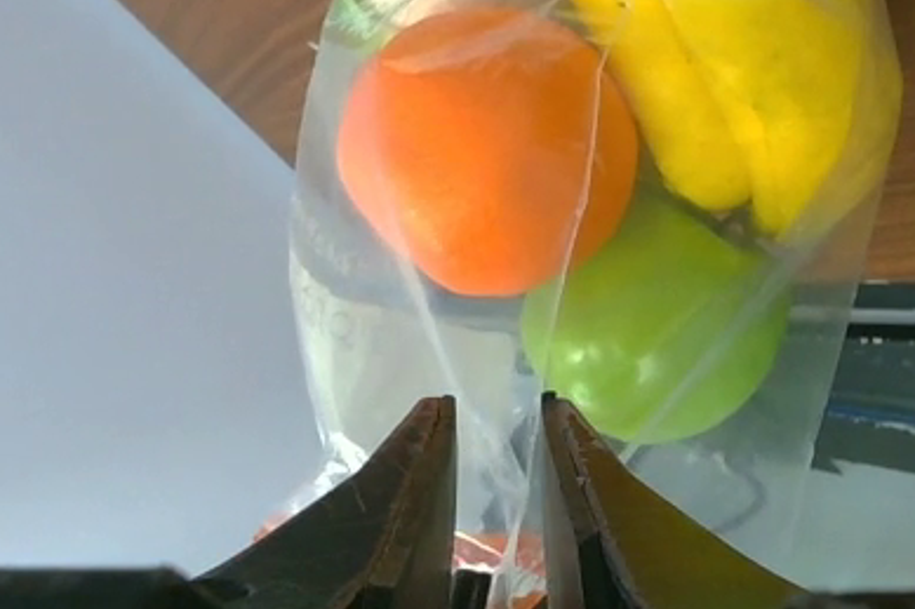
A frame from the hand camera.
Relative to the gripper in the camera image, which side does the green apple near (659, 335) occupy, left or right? right
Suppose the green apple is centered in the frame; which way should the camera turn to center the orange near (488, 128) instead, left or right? left
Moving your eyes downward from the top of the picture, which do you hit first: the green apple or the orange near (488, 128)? the orange
